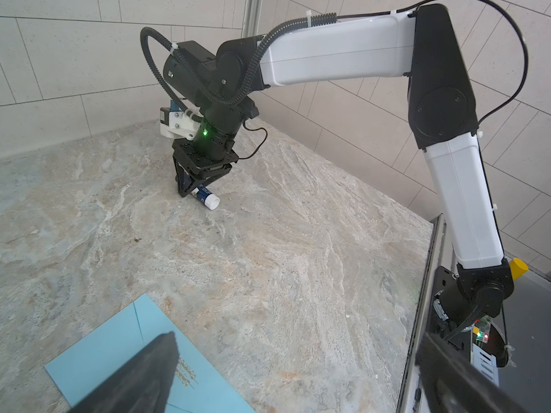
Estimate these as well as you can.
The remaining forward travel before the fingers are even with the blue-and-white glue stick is 0.388 m.
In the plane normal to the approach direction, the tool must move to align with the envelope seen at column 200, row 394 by 0.107 m left and 0.229 m down.
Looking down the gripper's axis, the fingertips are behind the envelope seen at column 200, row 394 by 0.109 m.
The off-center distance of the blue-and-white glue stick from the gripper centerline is 0.179 m left.
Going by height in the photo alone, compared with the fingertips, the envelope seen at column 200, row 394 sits lower.
